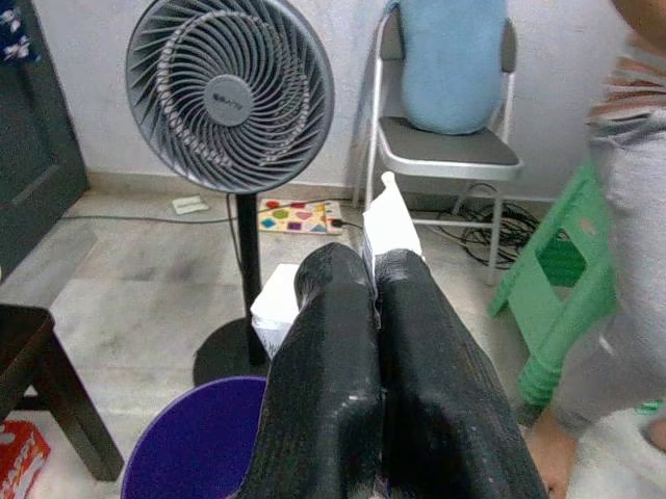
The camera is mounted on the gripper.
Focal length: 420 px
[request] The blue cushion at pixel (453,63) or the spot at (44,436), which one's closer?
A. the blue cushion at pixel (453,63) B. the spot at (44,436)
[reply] B
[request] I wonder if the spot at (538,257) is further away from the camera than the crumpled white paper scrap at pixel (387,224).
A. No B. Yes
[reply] B
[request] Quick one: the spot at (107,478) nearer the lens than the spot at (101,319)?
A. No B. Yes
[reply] B
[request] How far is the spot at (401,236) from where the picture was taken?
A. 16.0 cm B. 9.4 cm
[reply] B
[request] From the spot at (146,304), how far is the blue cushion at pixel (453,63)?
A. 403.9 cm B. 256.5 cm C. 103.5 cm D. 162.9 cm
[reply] C
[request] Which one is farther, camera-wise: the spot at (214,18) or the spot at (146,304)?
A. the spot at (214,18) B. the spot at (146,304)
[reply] B
